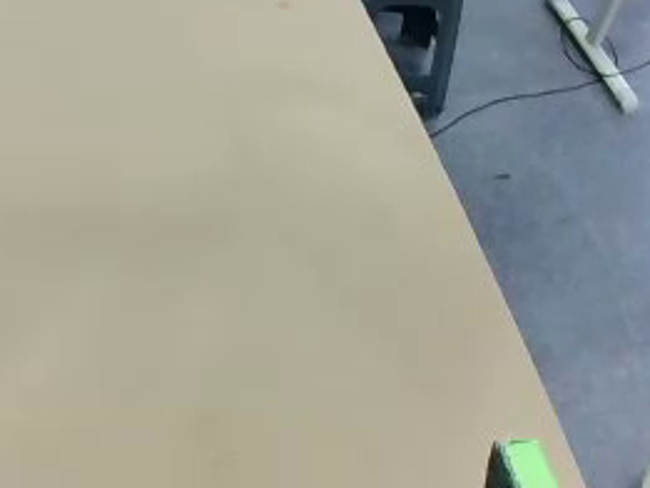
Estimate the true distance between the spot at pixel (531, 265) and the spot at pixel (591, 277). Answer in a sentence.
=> Measured in 3D, the distance from the spot at pixel (531, 265) to the spot at pixel (591, 277) is 151 mm.
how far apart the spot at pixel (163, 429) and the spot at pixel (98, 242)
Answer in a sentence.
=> The estimated distance from the spot at pixel (98, 242) to the spot at pixel (163, 429) is 198 mm.
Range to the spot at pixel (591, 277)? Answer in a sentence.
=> The range from the camera to the spot at pixel (591, 277) is 2072 mm.
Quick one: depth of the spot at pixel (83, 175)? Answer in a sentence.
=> The range from the camera to the spot at pixel (83, 175) is 858 mm.
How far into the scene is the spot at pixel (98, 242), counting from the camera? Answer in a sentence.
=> The spot at pixel (98, 242) lies at roughly 815 mm from the camera.
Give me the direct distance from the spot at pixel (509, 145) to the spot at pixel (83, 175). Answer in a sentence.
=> The vector from the spot at pixel (509, 145) to the spot at pixel (83, 175) has a length of 1608 mm.
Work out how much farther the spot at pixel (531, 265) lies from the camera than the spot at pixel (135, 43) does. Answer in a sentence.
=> The extra depth of the spot at pixel (531, 265) over the spot at pixel (135, 43) is 1084 mm.
